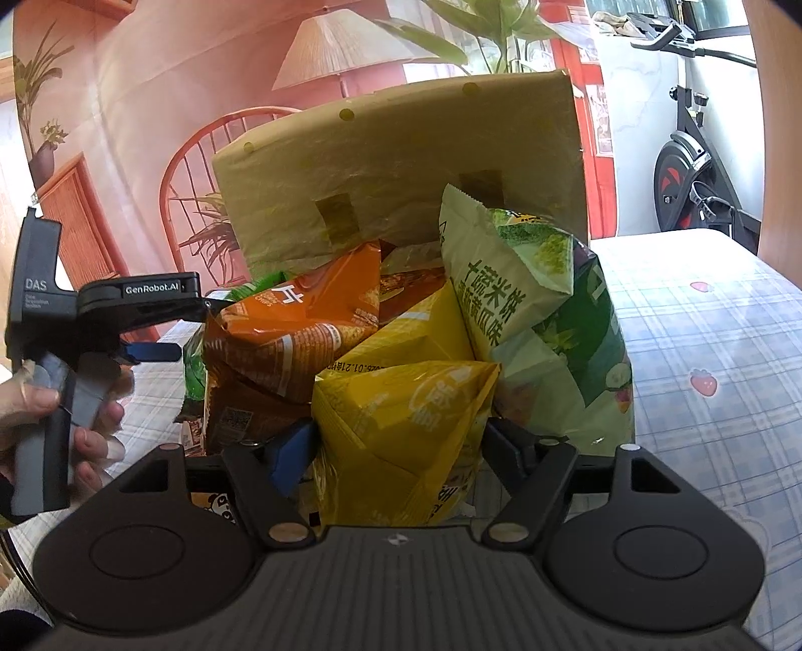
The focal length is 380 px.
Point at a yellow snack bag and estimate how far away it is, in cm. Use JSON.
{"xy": [396, 459], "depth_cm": 11.1}
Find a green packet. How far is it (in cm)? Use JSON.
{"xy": [533, 297], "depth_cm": 12.0}
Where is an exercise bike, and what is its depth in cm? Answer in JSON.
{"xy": [694, 193], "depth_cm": 67.8}
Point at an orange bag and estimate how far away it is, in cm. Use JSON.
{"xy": [288, 331], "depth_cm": 14.9}
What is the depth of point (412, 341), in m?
0.142
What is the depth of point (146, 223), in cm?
60.4
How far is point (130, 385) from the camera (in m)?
0.211
